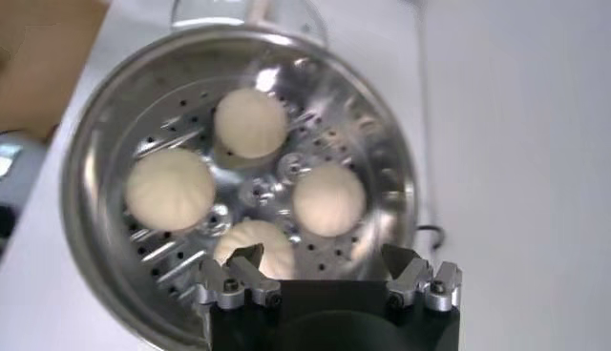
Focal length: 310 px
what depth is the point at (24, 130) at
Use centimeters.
109.5 cm
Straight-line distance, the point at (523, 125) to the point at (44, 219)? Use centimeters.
64.2 cm
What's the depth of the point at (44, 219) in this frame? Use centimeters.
39.2 cm
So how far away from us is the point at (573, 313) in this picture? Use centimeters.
32.3 cm
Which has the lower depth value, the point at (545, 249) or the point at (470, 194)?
The point at (545, 249)
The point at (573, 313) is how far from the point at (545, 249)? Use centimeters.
6.9 cm
